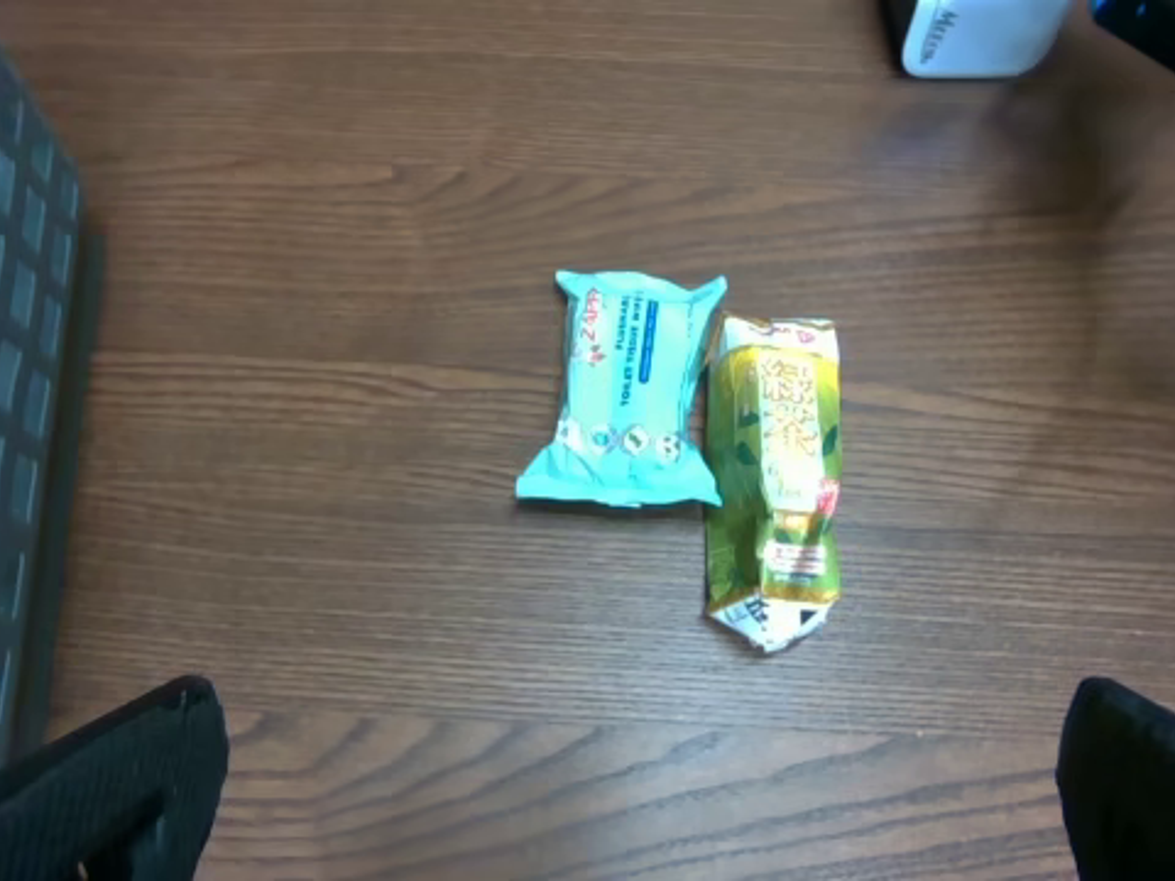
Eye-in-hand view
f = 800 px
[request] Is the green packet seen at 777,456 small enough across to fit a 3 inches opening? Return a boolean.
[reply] True
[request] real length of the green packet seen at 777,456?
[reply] About 5.5 inches
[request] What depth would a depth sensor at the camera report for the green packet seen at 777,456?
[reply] About 12.6 inches
